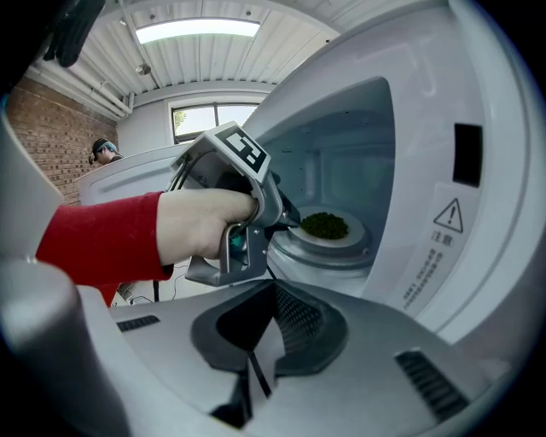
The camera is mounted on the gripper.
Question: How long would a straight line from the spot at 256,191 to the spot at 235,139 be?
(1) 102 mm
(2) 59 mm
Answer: (2) 59 mm

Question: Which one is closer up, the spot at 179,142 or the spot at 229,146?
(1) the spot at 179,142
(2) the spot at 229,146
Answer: (2) the spot at 229,146

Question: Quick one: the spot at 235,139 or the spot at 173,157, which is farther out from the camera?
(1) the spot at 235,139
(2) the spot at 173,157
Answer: (2) the spot at 173,157

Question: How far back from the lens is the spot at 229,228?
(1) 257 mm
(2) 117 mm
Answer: (2) 117 mm

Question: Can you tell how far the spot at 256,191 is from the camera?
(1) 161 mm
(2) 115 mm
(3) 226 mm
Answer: (2) 115 mm

